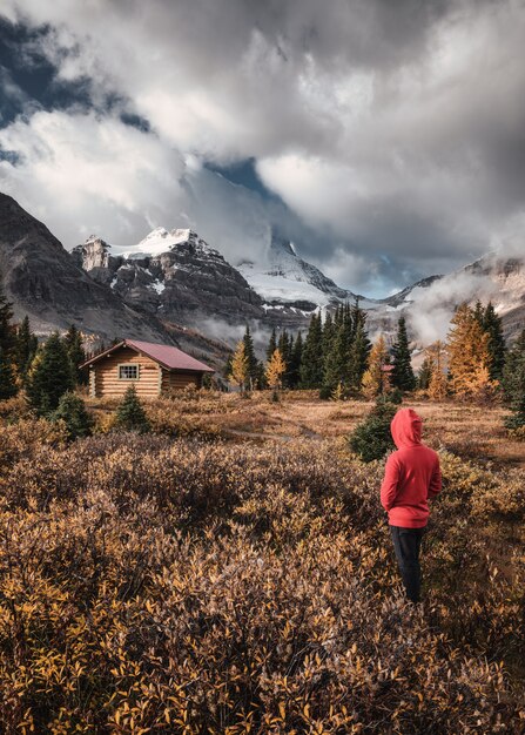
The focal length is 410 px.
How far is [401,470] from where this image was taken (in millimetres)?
4836

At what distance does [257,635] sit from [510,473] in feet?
38.6

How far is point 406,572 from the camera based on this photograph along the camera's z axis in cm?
466

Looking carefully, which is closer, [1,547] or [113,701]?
[113,701]

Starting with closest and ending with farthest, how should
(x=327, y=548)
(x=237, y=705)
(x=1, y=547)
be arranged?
(x=237, y=705) < (x=1, y=547) < (x=327, y=548)

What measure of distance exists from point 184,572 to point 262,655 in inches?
47.6

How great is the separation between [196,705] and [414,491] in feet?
10.7

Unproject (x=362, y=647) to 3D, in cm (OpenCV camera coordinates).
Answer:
(71, 198, 291)

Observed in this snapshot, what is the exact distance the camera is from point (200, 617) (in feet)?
10.0

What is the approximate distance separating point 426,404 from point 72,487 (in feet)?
129

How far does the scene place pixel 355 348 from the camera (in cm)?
6800

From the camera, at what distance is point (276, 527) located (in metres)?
5.64

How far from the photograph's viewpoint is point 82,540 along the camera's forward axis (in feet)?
14.2

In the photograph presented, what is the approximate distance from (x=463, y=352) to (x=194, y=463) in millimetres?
41758

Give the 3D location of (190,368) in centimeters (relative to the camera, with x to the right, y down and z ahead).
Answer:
(-653, 5, 3744)

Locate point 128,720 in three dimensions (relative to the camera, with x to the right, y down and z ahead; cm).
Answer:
(-80, 211, 246)

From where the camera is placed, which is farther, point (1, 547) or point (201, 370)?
point (201, 370)

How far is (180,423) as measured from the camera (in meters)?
20.3

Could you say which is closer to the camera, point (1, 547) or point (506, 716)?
point (506, 716)

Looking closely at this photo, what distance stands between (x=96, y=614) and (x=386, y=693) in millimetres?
2250

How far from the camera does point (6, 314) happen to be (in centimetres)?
3369

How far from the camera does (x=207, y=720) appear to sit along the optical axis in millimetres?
2494

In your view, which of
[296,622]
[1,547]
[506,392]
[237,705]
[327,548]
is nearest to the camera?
[237,705]
